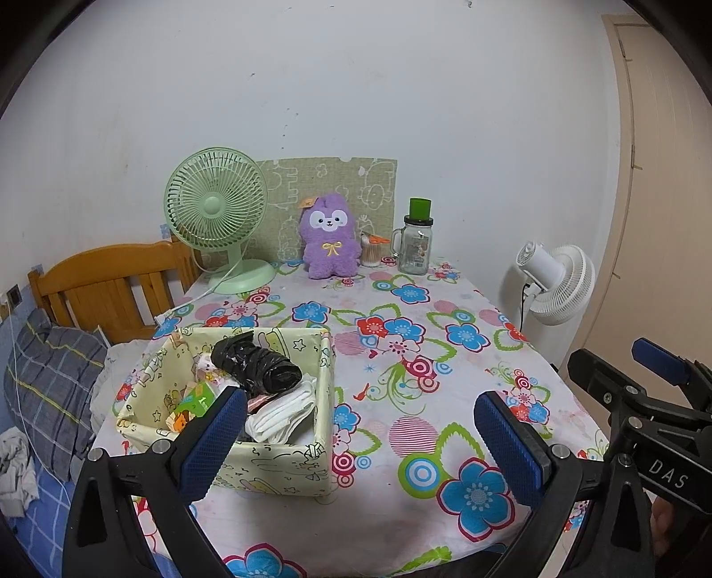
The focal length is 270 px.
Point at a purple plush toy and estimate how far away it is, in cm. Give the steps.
Pixel: (329, 240)
Edge pixels: (302, 239), (353, 233)
Apparent size = sqrt((353 - 302)^2 + (239 - 233)^2) = 51 px
Actual size: about 12.3 cm
Distance from the camera = focal length * actual size / apparent size = 270 * 12.3 / 51 = 65.1 cm
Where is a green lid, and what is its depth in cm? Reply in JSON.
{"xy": [420, 209], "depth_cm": 60.0}
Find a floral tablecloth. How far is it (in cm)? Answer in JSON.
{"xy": [445, 356], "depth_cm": 40.7}
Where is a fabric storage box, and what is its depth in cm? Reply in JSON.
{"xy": [285, 467], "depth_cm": 17.8}
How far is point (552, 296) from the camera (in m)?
0.703
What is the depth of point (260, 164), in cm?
60.3
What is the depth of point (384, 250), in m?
0.759
